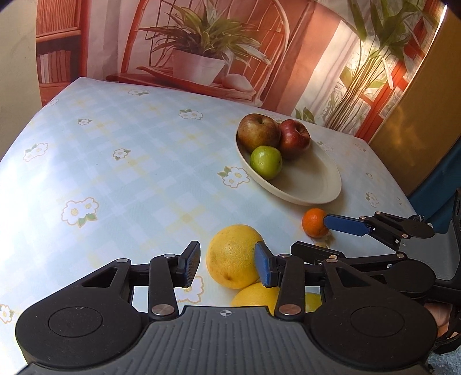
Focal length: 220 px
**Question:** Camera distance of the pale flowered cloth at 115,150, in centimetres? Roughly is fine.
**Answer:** About 27 centimetres from the camera.

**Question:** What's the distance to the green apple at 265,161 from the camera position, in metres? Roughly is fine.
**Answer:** Approximately 0.28 metres.

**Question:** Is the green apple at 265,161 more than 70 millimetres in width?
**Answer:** no

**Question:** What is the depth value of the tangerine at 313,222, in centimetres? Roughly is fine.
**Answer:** It's 25 centimetres away.

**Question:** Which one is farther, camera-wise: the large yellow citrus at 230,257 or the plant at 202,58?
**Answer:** Farther: the plant

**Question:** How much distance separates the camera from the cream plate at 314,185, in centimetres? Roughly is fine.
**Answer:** Roughly 34 centimetres from the viewpoint.

